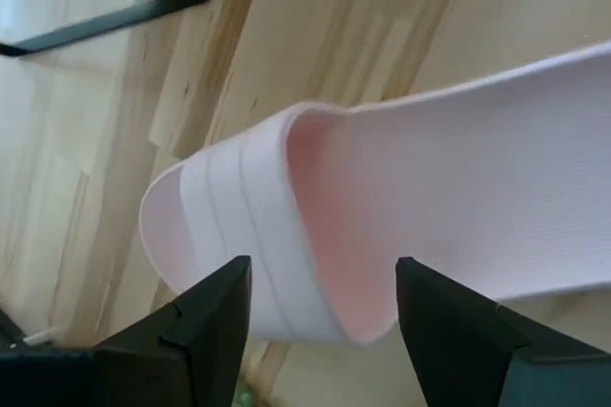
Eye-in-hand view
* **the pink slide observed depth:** 14 cm.
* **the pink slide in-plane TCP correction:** Right: 6 cm, then up: 2 cm.
